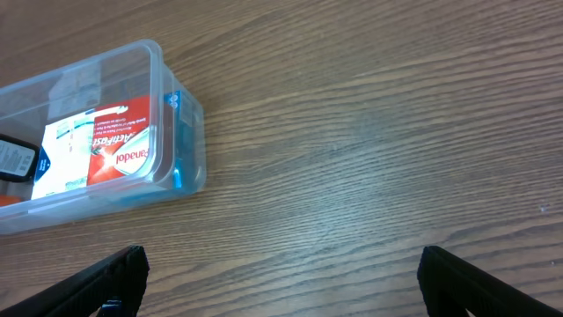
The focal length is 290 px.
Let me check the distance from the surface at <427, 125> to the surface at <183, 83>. ~0.282 meters
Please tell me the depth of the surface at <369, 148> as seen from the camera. ~0.270 meters
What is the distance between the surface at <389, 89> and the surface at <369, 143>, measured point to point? ~0.060 meters
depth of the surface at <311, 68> ~0.314 meters
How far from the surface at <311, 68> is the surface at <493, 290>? ~0.282 meters
